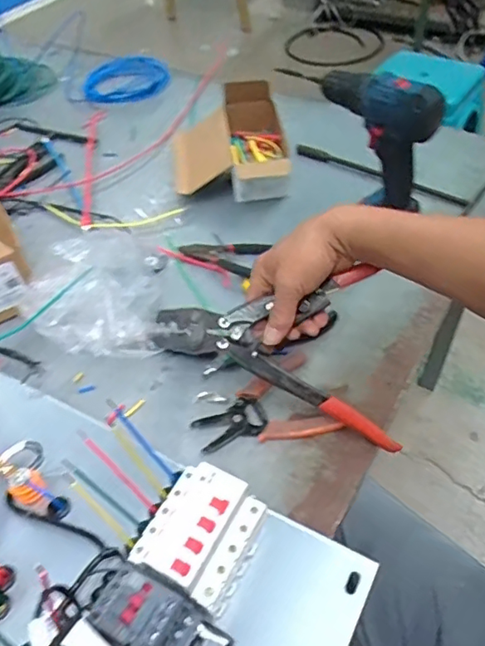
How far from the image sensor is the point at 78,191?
2.828 feet

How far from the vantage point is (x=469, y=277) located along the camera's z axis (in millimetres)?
440

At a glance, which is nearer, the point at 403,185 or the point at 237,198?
the point at 403,185

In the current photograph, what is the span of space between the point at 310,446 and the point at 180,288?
27.2 cm

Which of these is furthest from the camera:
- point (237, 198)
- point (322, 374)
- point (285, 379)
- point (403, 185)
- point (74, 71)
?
point (74, 71)

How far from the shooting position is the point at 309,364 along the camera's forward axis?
0.627 m

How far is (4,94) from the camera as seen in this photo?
3.462ft

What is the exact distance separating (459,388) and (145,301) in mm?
931

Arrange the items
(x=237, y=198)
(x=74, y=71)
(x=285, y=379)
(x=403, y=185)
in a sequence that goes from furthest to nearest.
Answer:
1. (x=74, y=71)
2. (x=237, y=198)
3. (x=403, y=185)
4. (x=285, y=379)

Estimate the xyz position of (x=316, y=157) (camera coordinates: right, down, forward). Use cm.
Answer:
(12.2, -27.1, 90.2)

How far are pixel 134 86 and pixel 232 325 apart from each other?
71.9cm

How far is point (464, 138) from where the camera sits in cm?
90.9

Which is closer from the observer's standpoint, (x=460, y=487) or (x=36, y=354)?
(x=36, y=354)

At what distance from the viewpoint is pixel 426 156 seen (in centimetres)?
83.7

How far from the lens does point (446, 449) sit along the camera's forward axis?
121.5 centimetres

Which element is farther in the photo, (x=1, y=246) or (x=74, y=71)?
(x=74, y=71)

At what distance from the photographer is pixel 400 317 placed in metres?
0.654

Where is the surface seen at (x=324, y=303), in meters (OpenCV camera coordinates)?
(0.082, -0.020, 0.553)

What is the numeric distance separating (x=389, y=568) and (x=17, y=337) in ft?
1.522

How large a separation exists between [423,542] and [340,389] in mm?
173

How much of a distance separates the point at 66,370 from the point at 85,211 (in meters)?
0.276

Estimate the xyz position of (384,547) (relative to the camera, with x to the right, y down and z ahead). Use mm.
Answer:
(139, 221, 544)

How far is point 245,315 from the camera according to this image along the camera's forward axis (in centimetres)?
55.3
